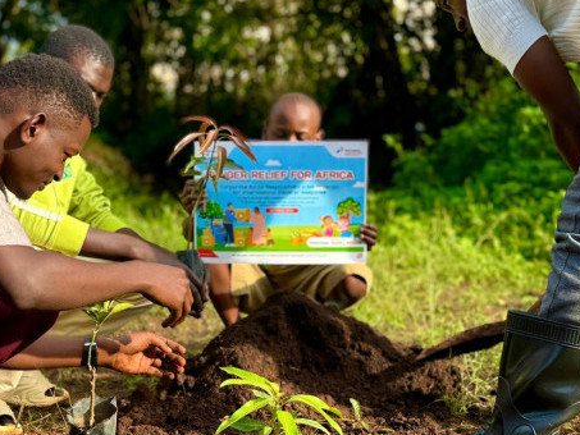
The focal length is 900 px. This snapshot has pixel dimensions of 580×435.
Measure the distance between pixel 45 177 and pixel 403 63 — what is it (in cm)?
584

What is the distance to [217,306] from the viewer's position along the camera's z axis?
13.9 ft

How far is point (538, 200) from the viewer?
6.29m

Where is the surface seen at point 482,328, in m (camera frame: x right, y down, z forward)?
(0.70, 0.40, 3.32)

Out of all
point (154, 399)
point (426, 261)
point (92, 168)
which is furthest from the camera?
point (92, 168)

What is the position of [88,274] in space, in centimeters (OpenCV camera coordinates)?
(-52, 15, 229)

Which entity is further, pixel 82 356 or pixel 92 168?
pixel 92 168

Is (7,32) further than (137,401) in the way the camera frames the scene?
Yes

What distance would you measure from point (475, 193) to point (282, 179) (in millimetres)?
3092

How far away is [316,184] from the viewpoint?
3.86 meters

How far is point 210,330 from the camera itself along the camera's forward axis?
15.1ft

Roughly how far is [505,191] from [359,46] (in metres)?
2.10

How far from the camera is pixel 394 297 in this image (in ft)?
16.6

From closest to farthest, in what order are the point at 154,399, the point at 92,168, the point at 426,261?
the point at 154,399, the point at 426,261, the point at 92,168

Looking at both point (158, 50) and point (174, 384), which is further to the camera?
point (158, 50)

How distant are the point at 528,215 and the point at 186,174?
3.59m

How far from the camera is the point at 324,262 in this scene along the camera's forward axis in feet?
12.7

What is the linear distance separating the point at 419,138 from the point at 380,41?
90 cm

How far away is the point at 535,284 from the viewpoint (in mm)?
5371

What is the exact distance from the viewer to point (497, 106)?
23.6ft

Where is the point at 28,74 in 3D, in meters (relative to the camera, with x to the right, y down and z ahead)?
(-0.70, -0.38, 2.40)

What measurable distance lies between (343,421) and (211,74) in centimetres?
566

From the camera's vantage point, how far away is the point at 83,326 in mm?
3762
